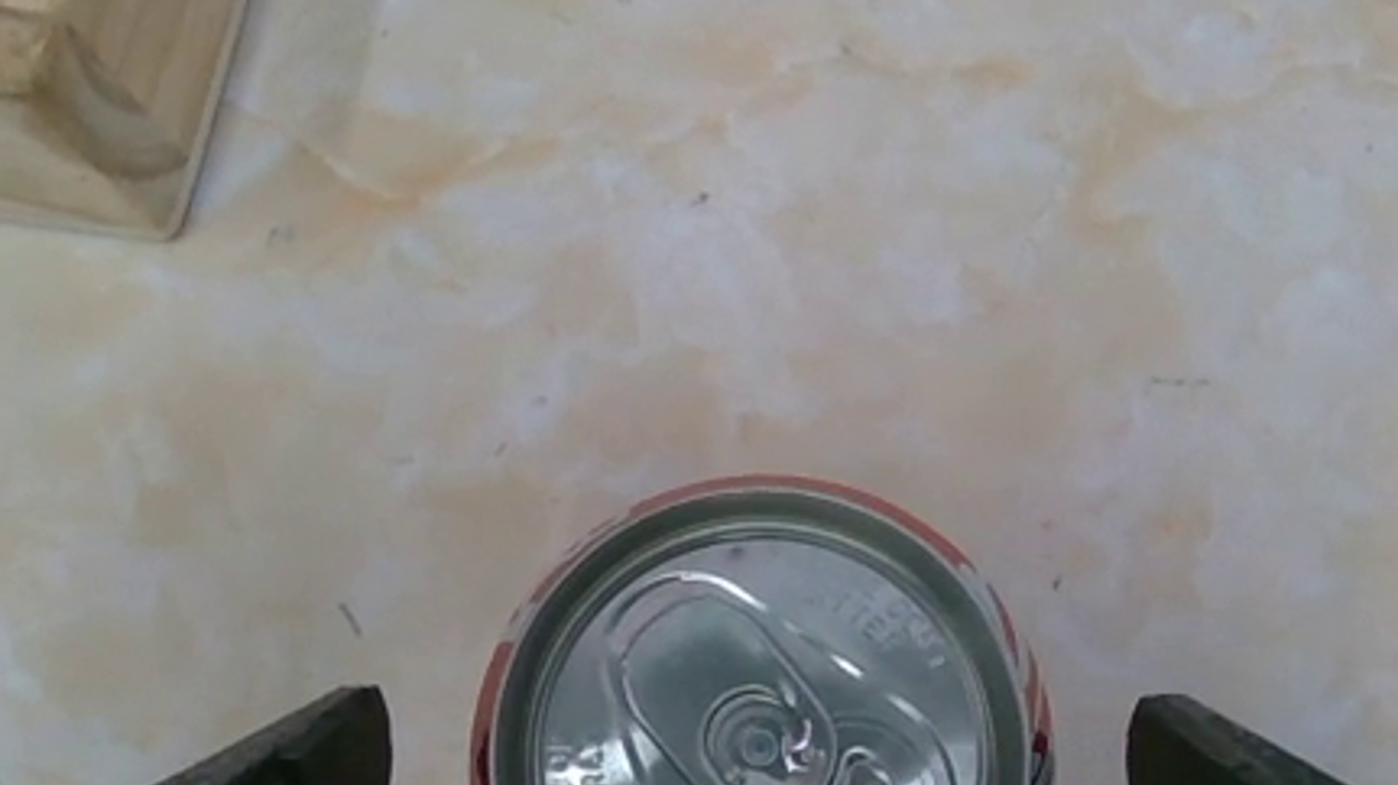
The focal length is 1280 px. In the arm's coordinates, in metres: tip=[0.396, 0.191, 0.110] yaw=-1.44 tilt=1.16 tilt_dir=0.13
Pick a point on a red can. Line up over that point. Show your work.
Red can: pixel (763, 737)
Going straight down, the gripper lands at: (762, 734)
Gap right in the image ≈ 0.000 m
Gap up in the image ≈ -0.004 m
Image right, in the arm's axes = (cos(yaw), sin(yaw)) = (cos(-1.44), sin(-1.44)) = (0.130, -0.991)
Image up, in the arm's axes = (-sin(yaw), cos(yaw)) = (0.991, 0.130)
Move = gap right × image right + gap up × image up = 0.000 × (0.130, -0.991) + (-0.004) × (0.991, 0.130) = (-0.004, -0.001) m
New position = tip + move = (0.396, 0.191) + (-0.004, -0.001) = (0.392, 0.190) m
Length of the move = √((-0.004)² + (-0.001)²) = 0.004 m
Lined up to begin with (within 0.02 m)? 0.004 < 0.02, so yes
